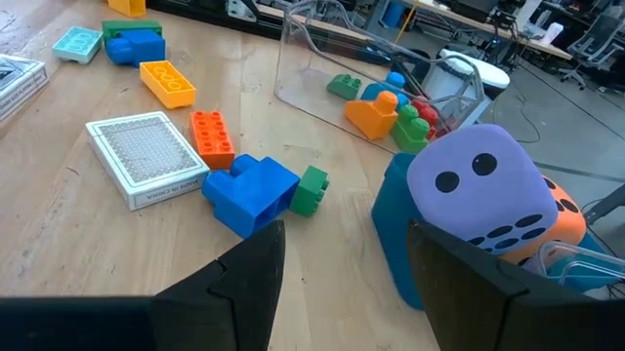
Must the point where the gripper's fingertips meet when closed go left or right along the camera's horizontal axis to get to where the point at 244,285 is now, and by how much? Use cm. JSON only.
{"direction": "left", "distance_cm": 2.5}

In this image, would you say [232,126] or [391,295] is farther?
[232,126]

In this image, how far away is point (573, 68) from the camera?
475.0 centimetres

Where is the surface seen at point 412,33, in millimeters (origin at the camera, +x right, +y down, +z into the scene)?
(1367, -1997, 4343)

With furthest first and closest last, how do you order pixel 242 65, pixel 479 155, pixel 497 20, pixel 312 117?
pixel 497 20 > pixel 242 65 > pixel 312 117 > pixel 479 155

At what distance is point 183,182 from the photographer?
0.257 metres

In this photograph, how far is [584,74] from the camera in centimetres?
472.4

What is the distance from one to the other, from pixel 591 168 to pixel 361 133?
3.481 m

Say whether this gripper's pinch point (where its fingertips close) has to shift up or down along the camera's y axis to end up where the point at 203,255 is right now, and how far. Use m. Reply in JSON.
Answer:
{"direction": "down", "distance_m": 0.040}

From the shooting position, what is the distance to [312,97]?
408 mm

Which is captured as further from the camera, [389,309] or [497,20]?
[497,20]

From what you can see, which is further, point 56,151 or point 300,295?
point 56,151

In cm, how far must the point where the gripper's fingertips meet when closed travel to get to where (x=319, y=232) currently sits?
17.4

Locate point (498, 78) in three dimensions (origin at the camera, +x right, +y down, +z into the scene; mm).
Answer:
(1080, -579, 1825)

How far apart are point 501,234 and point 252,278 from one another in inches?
8.11

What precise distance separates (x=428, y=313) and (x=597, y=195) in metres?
3.293

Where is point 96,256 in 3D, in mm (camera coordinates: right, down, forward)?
(-144, 53, 206)

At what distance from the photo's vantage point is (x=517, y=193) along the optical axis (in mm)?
200

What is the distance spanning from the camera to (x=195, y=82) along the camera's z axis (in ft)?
1.292

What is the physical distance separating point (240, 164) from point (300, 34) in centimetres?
18.7

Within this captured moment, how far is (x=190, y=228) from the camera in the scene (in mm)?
243

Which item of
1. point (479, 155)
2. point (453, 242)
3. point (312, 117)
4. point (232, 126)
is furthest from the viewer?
point (312, 117)

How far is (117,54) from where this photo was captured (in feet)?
1.164

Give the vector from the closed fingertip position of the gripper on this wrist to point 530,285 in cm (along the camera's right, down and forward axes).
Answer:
(3.1, 0.3, -4.9)

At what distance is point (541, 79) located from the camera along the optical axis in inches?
190.23

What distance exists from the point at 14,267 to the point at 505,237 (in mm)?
317

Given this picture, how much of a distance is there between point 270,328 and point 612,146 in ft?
15.787
